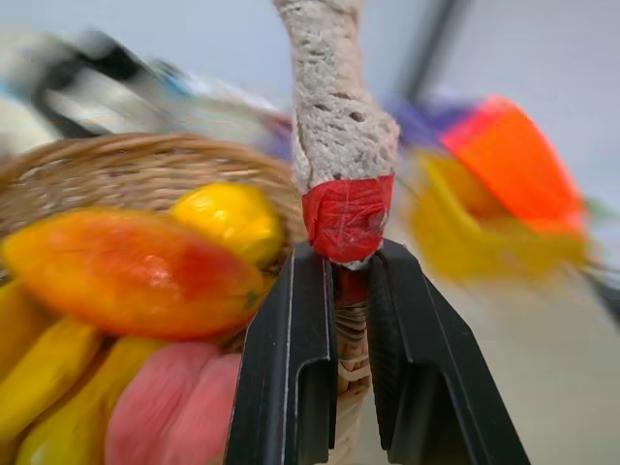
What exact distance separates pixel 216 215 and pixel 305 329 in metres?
0.150

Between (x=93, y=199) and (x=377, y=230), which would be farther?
(x=93, y=199)

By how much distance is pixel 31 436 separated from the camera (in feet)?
0.458

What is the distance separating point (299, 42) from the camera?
82 millimetres

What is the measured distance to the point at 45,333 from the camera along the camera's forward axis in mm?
159

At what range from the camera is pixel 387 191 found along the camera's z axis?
0.250 ft

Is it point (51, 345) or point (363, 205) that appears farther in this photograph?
point (51, 345)

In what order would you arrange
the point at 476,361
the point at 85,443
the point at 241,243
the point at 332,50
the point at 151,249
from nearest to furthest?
the point at 476,361
the point at 332,50
the point at 85,443
the point at 151,249
the point at 241,243

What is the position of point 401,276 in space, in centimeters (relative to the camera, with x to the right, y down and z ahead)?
(1.9, 0.9, 7.3)

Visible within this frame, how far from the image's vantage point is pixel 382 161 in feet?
0.248

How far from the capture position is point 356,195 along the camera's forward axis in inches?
2.97

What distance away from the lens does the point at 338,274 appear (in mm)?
80

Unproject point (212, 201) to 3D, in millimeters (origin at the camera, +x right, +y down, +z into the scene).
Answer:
(-49, -16, 207)

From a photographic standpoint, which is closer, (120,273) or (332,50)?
(332,50)

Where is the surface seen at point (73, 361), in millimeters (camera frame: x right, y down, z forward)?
(-91, 52, 150)

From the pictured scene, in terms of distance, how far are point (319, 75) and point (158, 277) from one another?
11.1 centimetres

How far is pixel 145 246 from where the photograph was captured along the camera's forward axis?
0.161 m

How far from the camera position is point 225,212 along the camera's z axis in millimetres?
205

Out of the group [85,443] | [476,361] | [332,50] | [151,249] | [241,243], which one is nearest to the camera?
[476,361]

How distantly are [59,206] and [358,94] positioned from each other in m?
0.196

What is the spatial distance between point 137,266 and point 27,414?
65mm

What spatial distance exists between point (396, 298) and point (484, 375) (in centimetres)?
1.8
